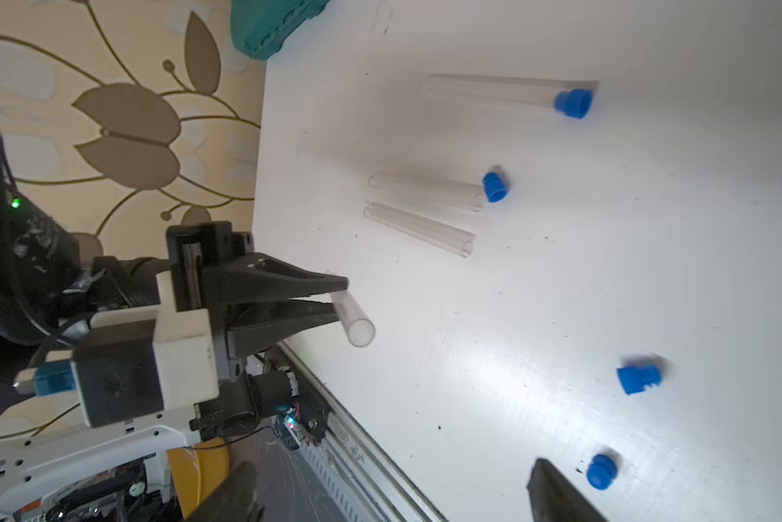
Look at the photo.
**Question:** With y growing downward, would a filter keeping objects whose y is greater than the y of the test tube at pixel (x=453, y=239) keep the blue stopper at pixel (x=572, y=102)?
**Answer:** No.

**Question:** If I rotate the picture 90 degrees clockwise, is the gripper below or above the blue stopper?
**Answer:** Above.

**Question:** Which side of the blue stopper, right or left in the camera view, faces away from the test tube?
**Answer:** Right.

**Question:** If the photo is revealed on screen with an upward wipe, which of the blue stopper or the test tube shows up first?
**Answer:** The test tube.

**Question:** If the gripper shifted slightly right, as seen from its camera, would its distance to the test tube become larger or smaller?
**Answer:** Smaller.

